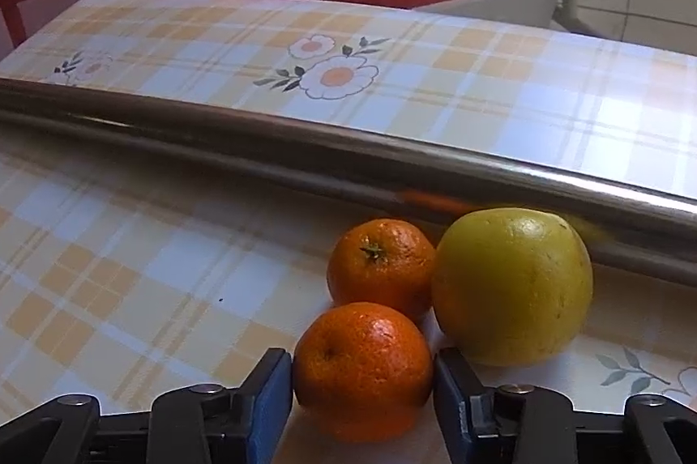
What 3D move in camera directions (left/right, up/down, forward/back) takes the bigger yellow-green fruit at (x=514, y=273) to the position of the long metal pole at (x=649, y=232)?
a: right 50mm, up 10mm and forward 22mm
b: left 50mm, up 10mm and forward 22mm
a
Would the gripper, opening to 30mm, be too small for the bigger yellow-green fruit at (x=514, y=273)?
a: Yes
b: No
a
